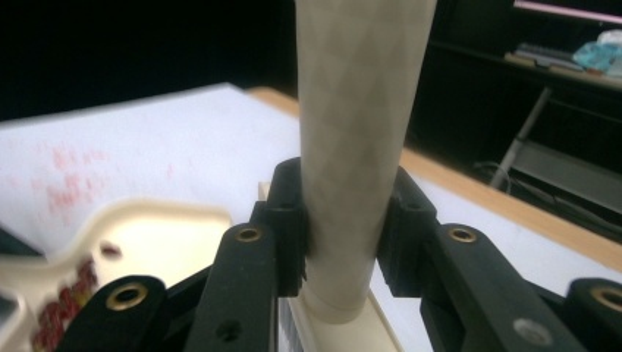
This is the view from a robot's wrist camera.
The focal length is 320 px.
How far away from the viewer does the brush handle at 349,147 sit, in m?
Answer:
about 0.067 m
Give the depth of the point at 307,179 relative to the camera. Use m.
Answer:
about 0.079 m
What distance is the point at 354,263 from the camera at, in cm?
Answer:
about 8.9 cm
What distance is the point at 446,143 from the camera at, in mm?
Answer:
about 1758 mm
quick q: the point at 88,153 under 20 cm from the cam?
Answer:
no
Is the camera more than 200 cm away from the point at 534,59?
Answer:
no
